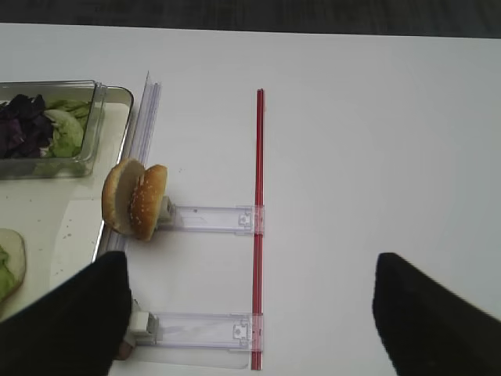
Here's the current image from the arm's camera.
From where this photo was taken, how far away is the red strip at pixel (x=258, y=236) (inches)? That's 18.7 in.
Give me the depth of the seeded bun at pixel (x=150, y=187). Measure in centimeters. 41.1 cm.
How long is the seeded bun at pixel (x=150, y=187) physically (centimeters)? Approximately 8.2 cm.
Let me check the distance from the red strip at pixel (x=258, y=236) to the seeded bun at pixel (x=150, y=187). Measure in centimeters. That's roughly 14.8 cm.
